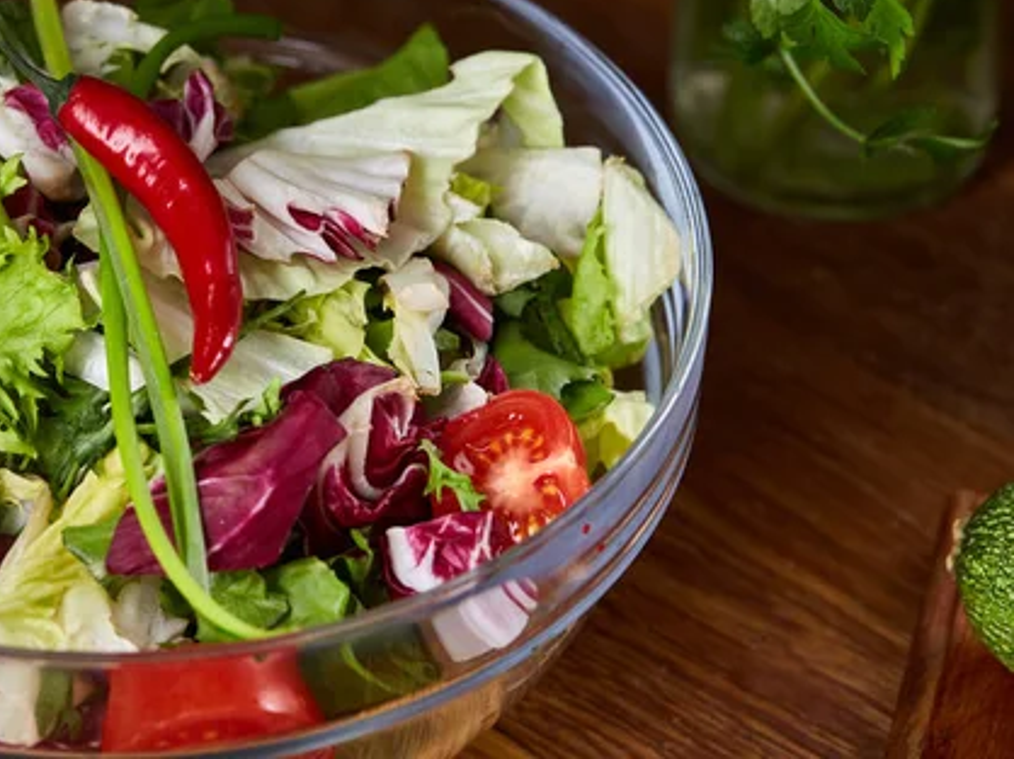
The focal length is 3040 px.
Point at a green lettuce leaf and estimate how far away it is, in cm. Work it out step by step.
Position in the image: (420, 139)
Edges: (243, 265), (547, 83)
Apparent size = √((547 − 243)² + (265 − 83)²) = 354 px
Actual size ≈ 7.3 cm
Depth = focal length × actual size ÷ apparent size = 3040 × 7.3 ÷ 354 = 62.7 cm
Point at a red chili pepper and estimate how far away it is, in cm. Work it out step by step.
Position in the image: (168, 204)
Edges: (95, 78), (234, 345)
Apparent size = √((234 − 95)² + (345 − 78)²) = 301 px
Actual size ≈ 5.7 cm
Depth = focal length × actual size ÷ apparent size = 3040 × 5.7 ÷ 301 = 57.6 cm
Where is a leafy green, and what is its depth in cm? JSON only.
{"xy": [1, 304], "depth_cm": 57.4}
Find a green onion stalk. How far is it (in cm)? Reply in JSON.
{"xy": [144, 338], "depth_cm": 55.9}
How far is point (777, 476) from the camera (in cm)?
67.3
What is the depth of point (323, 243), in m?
0.59
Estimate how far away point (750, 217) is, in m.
0.74
